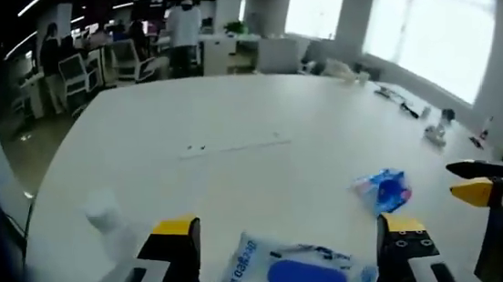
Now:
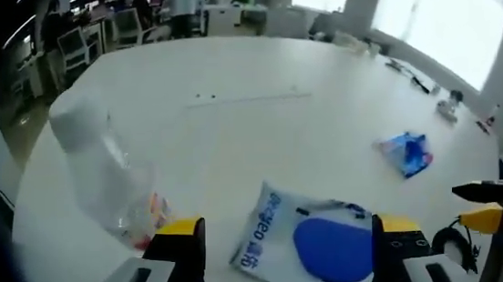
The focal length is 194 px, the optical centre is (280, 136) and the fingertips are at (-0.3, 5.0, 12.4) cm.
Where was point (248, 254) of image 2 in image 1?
out of view
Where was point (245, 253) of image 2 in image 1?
out of view
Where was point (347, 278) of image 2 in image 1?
out of view
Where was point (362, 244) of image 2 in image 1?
[328, 280]
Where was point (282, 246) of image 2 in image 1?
out of view
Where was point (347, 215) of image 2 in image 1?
[316, 256]
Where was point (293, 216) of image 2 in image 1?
[267, 259]
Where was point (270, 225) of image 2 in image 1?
[247, 265]
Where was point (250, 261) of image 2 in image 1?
out of view
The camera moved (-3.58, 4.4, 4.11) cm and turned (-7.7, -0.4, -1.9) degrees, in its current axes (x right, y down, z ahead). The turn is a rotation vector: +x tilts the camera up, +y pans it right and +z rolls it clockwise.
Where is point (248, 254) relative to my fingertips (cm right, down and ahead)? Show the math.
Match in image 1: out of view, so can't triangulate
Depth ≈ 15.9 cm
Right of the camera ≈ -3.1 cm
Down from the camera ≈ 11.3 cm
From the fingertips = (right, down, depth) − fingertips = (-3.1, 11.3, 15.9) − (-0.3, 5.0, 12.4) = (-2.8, 6.3, 3.5) cm
Between the fingers? no
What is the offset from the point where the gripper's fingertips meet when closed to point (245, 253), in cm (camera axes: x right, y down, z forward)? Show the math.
Match in image 1: out of view, so can't triangulate
Depth ≈ 15.9 cm
Right of the camera ≈ -3.4 cm
Down from the camera ≈ 11.2 cm
From the fingertips = (right, down, depth) − fingertips = (-3.4, 11.2, 15.9) − (-0.3, 5.0, 12.4) = (-3.1, 6.2, 3.5) cm
Between the fingers? no
